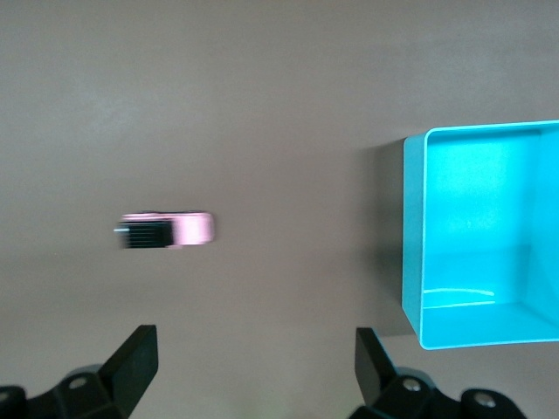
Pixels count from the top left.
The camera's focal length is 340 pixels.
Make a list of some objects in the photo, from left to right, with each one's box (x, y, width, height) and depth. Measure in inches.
- pink toy car: [114, 211, 100, 37], 21.3 in
- blue plastic bin: [402, 120, 157, 229], 22.8 in

